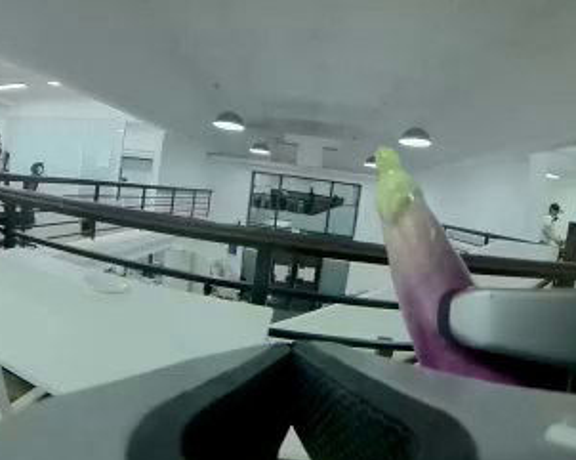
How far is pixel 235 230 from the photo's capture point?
3.602ft

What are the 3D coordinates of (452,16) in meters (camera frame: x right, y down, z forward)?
(1.495, -1.907, 1.976)

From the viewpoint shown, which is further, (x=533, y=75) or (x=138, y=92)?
(x=138, y=92)

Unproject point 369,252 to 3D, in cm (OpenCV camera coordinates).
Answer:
(30.9, 9.0, 107.8)

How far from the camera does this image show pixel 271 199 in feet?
28.133

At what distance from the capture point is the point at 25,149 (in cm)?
496.8

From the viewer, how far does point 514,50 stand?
204.2 centimetres

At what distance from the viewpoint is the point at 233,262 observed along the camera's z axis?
8.833 meters

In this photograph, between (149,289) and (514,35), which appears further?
(514,35)

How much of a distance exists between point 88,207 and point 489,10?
3.177 m

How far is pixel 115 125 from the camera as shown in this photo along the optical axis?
211.38 inches

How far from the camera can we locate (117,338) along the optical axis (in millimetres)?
658

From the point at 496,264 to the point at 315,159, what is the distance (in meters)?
6.277

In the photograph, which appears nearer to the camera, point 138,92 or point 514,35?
point 514,35

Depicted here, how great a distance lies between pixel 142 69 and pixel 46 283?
4.116 meters

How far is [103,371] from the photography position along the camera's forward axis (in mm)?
529

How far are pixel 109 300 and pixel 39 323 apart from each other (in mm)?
243

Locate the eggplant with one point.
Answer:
(424,270)
